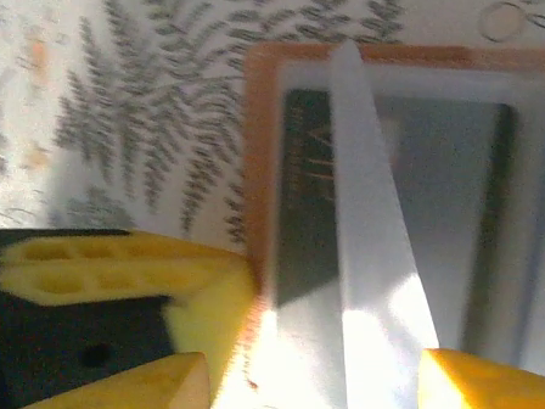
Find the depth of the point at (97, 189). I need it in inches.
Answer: 7.4
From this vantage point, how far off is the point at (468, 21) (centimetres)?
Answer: 9.6
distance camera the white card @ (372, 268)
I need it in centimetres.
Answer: 11.4
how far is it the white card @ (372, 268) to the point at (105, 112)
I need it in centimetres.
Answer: 11.8
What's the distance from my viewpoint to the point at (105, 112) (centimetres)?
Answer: 17.8
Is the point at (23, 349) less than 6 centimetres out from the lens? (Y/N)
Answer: N.
